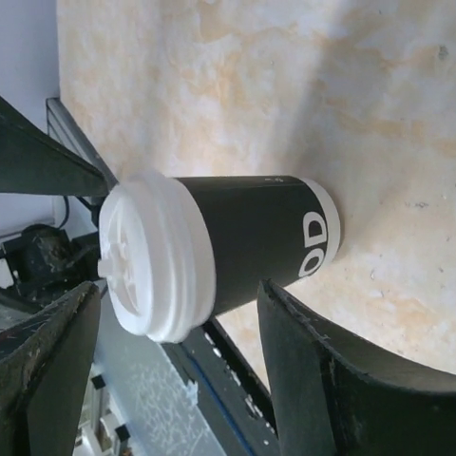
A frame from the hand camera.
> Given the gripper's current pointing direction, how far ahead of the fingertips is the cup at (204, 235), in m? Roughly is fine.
0.04
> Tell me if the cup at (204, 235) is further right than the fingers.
Yes.
